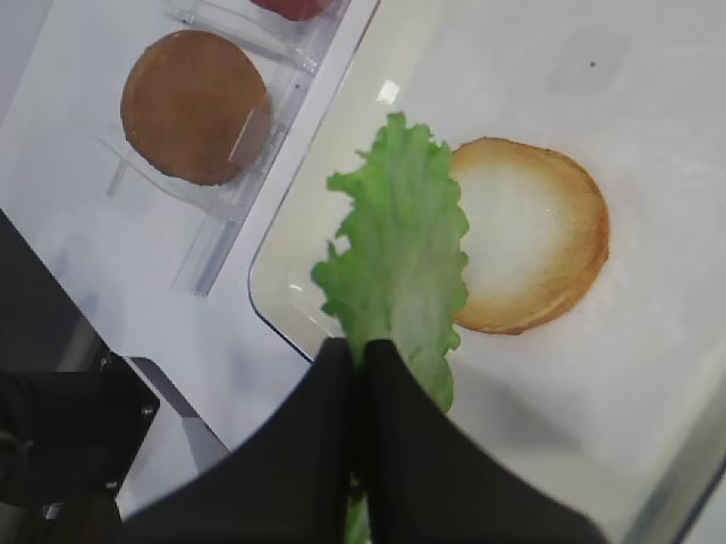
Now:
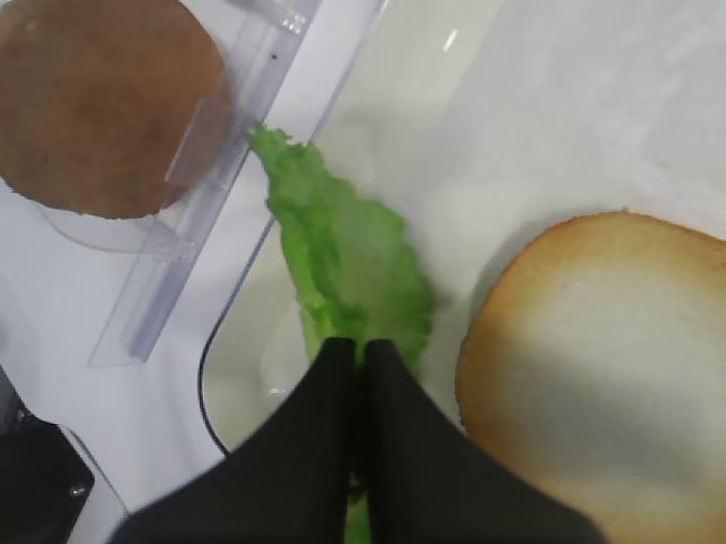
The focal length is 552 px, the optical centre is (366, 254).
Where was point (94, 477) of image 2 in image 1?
[159, 400]
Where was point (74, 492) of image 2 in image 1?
[145, 411]
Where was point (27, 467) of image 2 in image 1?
[110, 391]
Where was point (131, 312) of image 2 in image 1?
[196, 264]
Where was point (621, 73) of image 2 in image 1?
[489, 72]
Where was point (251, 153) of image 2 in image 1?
[282, 147]
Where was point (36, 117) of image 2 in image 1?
[160, 111]
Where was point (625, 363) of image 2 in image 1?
[486, 216]
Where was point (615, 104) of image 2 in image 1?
[487, 89]
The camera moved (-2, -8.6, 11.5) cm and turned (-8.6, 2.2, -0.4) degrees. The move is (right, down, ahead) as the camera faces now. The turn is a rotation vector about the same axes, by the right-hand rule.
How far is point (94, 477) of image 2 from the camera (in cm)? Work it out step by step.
Match in image 1: (159, 400)
Lens distortion: small
With the camera's turn undone = (159, 400) rotated by (8.6, -2.2, 0.4) degrees = (140, 314)
Shift in y = 314 - 477 = -163 px
Pixels from centre = 314 - 254 = 60 px
Depth = (focal length × move down - pixels from centre × move ahead) / shift = (552 × (-8.6) - 60 × 11.5) / (-163) = (-4747.2 - 690) / (-163) = -5437.2 / (-163) = 33.4 cm
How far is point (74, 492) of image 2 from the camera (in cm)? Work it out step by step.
Match in image 1: (145, 411)
Lens distortion: small
With the camera's turn undone = (145, 411) rotated by (8.6, -2.2, 0.4) degrees = (126, 325)
Shift in y = 325 - 492 = -167 px
Pixels from centre = 325 - 254 = 71 px
Depth = (focal length × move down - pixels from centre × move ahead) / shift = (552 × (-8.6) - 71 × 11.5) / (-167) = (-4747.2 - 816.5) / (-167) = -5563.7 / (-167) = 33.3 cm
